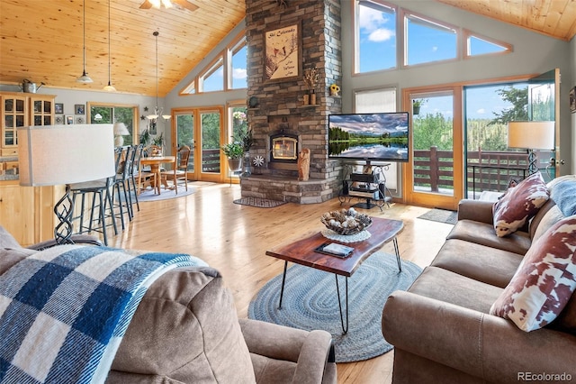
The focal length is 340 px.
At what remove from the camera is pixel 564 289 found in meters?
1.14

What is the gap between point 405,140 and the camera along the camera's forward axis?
18.2 ft

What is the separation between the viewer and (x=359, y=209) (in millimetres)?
5789

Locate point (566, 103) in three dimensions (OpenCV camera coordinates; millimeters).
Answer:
(3776, -1202, 4641)

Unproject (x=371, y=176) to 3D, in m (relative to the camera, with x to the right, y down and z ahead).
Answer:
(1.39, -0.26, 5.73)

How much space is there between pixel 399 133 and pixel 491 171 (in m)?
1.58

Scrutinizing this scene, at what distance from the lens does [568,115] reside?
4641 mm

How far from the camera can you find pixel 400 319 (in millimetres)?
1315

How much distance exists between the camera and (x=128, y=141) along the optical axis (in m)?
9.61

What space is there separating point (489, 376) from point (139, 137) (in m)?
10.2

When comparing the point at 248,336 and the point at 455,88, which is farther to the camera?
the point at 455,88

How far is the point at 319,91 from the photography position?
20.8 feet

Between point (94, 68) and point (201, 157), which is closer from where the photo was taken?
point (94, 68)

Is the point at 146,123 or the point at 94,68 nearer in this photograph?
the point at 94,68

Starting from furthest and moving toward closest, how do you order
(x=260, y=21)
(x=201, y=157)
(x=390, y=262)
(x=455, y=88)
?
(x=201, y=157) > (x=260, y=21) > (x=455, y=88) > (x=390, y=262)

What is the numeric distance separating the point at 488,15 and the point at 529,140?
2.56m

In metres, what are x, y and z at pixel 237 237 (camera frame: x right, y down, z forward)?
(-0.63, 0.57, 4.27)

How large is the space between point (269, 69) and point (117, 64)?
3.84 m

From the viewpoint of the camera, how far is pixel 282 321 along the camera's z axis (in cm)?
229

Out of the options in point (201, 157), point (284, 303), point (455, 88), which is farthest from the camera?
point (201, 157)

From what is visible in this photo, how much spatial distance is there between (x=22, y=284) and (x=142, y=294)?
10.4 inches

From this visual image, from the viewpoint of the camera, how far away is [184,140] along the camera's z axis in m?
9.87

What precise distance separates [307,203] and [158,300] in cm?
577
